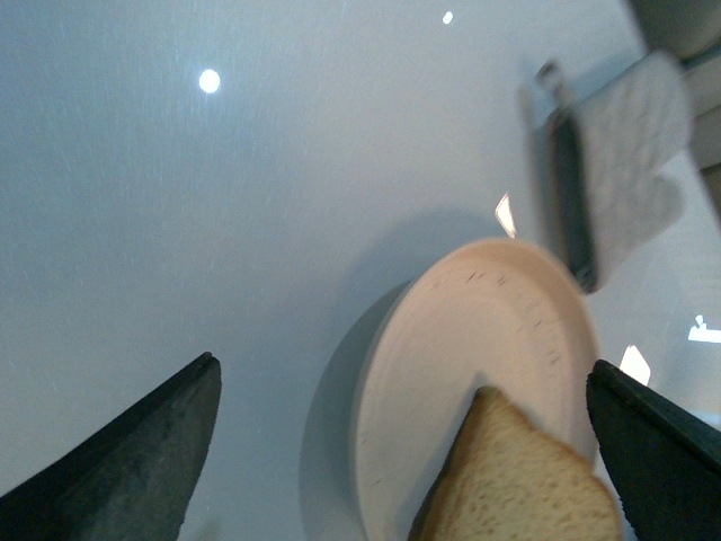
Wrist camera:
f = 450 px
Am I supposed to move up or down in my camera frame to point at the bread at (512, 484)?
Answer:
down
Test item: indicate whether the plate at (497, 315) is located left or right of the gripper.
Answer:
right
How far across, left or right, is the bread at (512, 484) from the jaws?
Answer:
7.7 centimetres to the right
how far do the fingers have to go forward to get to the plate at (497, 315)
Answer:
around 16.8 centimetres
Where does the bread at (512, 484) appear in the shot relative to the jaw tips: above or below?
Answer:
below
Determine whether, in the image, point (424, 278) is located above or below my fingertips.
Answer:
above
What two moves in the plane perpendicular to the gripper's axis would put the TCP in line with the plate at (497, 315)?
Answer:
8.3 centimetres to the right, then 10.2 centimetres down
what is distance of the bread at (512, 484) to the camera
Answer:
around 25.2 centimetres
